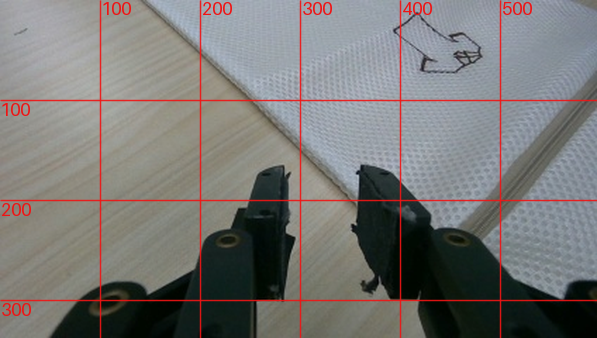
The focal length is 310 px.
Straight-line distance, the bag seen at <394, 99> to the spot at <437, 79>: 39 mm.
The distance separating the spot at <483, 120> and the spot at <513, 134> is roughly 19 mm.
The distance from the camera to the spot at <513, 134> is 190 mm.
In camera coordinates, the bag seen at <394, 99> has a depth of 201 mm.
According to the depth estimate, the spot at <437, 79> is 213 mm from the camera.
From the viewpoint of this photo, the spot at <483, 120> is 196 mm away.
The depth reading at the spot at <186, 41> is 218 mm.
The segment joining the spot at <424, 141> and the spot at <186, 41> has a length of 177 mm.
